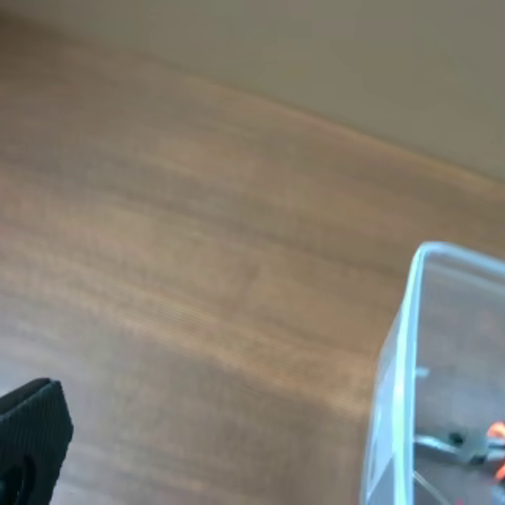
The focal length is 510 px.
How far left or right of the fingertips is the container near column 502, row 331?
129 mm right
my fingertips and the pliers, less than 400 mm apart? (Y/N)
Y
What's the distance from my viewpoint to the container?
~346 mm
